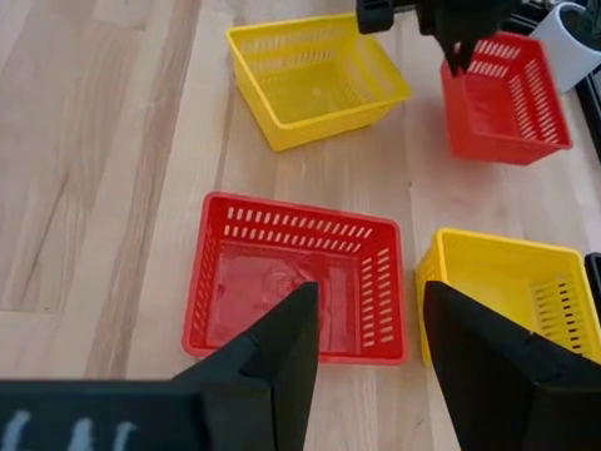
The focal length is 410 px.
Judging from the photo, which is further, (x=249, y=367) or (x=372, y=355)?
(x=372, y=355)

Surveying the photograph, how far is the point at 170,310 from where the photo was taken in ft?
1.008

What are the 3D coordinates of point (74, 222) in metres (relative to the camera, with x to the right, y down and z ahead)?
(-0.167, -0.002, 0.318)

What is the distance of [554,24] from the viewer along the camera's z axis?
1.655 ft

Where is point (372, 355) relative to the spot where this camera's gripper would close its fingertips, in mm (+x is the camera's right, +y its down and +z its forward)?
(35, 78, 198)

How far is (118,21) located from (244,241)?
256 millimetres

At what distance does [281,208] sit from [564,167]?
0.396m

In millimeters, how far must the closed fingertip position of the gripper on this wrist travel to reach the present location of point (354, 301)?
239

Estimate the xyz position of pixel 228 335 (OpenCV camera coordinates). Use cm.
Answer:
(-5.2, 8.0, 30.6)

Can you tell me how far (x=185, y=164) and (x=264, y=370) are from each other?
1.054 ft

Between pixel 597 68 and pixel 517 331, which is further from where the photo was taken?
pixel 597 68

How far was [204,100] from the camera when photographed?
39.4 centimetres

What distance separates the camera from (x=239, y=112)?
399 millimetres

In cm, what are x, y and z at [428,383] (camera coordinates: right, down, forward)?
(10.6, 13.1, 33.0)

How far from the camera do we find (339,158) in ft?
1.330

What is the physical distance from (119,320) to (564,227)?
0.457m

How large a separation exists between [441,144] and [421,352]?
233 mm

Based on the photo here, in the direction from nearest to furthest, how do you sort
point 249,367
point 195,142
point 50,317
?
point 249,367 → point 50,317 → point 195,142

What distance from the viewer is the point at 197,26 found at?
1.414 feet

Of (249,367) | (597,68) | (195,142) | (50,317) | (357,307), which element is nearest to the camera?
(249,367)

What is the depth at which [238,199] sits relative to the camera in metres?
0.297

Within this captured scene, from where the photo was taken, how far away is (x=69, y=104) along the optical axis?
1.177 feet

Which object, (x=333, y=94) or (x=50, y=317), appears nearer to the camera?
(x=50, y=317)

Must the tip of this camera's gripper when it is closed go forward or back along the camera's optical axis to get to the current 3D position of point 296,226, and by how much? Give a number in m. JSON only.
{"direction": "forward", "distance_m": 0.215}

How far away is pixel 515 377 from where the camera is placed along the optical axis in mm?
61

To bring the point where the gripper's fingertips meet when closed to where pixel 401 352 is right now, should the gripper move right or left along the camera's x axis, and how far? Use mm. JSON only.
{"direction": "right", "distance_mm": 50}

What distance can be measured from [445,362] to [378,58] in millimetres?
376
